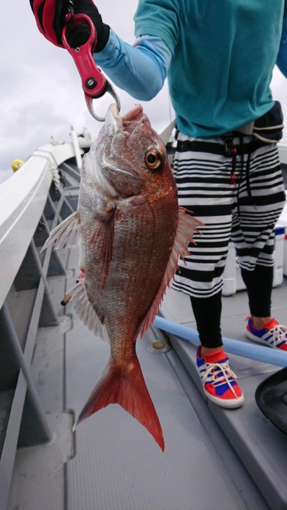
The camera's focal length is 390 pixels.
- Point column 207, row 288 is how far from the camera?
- The depth is 0.94 meters.
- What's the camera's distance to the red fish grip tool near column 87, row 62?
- Maybe 0.58 meters.
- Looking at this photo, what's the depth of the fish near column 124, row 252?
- About 0.62 meters.
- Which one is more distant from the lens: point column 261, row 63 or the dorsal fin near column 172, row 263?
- I think point column 261, row 63.
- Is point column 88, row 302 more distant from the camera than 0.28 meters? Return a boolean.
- True
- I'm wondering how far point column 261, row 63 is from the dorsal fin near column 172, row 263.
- I'd say 0.52 meters.
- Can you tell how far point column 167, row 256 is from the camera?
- It's 0.64 meters away.
